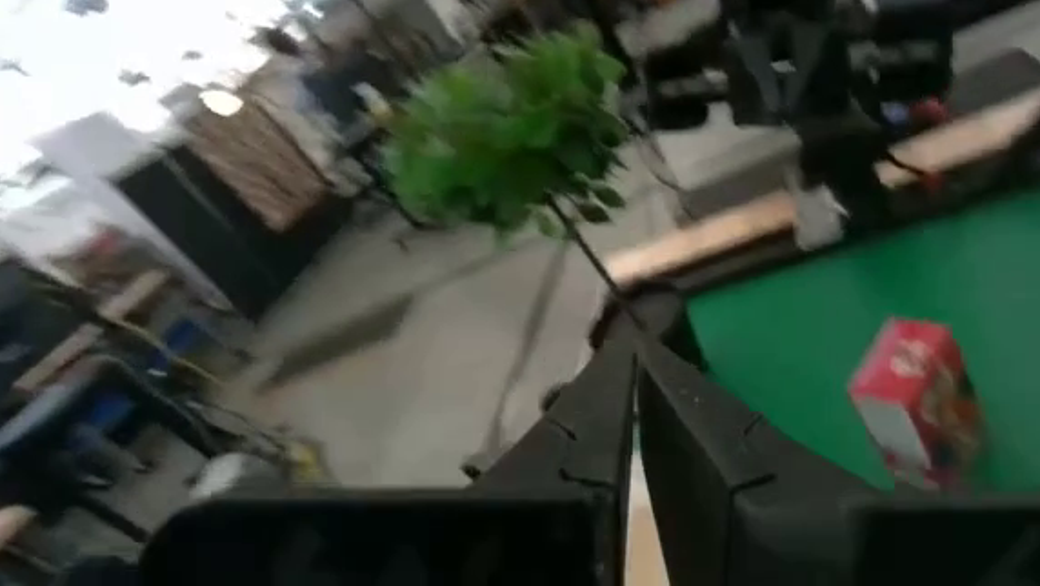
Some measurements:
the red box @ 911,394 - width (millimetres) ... 78
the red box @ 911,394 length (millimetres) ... 122
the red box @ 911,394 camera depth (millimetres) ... 380
